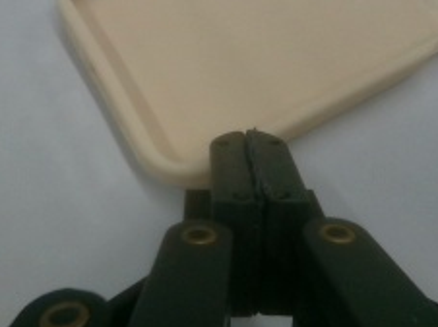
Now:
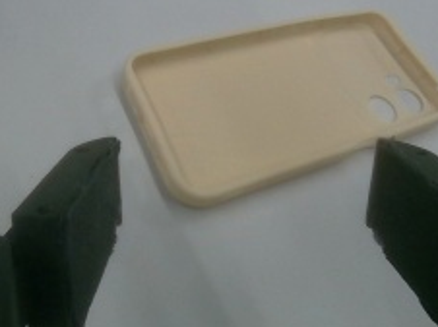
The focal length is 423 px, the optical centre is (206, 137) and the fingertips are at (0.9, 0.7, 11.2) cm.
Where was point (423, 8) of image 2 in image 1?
out of view
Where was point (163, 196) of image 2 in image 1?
[137, 174]
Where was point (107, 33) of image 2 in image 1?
out of view
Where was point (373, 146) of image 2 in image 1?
out of view
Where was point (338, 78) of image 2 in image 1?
out of view
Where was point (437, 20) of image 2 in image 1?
out of view
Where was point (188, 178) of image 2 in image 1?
[169, 145]
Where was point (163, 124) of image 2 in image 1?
[127, 69]
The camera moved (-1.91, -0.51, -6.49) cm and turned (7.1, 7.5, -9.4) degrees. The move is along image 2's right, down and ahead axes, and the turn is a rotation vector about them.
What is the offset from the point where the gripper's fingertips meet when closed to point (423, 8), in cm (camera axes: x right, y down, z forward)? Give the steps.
In image 1: out of view, so can't triangulate
Depth ≈ 28.8 cm
Right of the camera = (x - centre x) × depth / focal length = (423 - 206) × 28.8 / 423 = 14.8 cm
Down from the camera = (y - centre y) × depth / focal length = (8 - 137) × 28.8 / 423 = -8.8 cm
From the fingertips = (right, down, depth) - fingertips = (14.8, -8.8, 28.8) - (0.9, 0.7, 11.2) = (13.9, -9.5, 17.6) cm
Would the fingertips close on that exact spot? no
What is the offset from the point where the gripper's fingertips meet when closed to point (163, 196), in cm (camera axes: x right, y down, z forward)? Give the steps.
In image 1: (137, 174)
Lens distortion: small
Without the rotation = (137, 174) rotated by (-7.1, -7.5, 9.4) degrees = (67, 212)
Shift in x = 67 - 163 = -96 px
Pixels from centre = 67 - 206 = -139 px
Depth = (focal length × move right - pixels from centre × move ahead) / shift = (423 × (-1.91) - (-139) × (-6.49)) / (-96) = (-807.93 - 902.11) / (-96) = -1710.04 / (-96) = 17.8 cm
Right of the camera = (x - centre x) × depth / focal length = (163 - 206) × 17.8 / 423 = -1.8 cm
Down from the camera = (y - centre y) × depth / focal length = (196 - 137) × 17.8 / 423 = 2.5 cm
From the fingertips = (right, down, depth) - fingertips = (-1.8, 2.5, 17.8) - (0.9, 0.7, 11.2) = (-2.7, 1.8, 6.6) cm
Would the fingertips close on that exact spot? no
